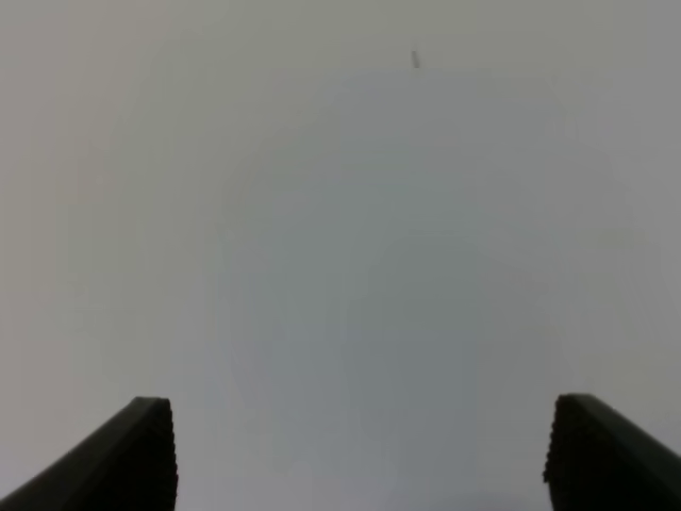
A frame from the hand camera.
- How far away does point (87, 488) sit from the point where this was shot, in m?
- 0.088 m.
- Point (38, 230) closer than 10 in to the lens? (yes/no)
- No.
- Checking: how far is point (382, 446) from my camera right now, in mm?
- 298 mm.
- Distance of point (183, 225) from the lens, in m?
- 0.311 m.
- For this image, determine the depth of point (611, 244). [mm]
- 291 mm.
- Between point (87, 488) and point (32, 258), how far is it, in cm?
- 26.1 cm.
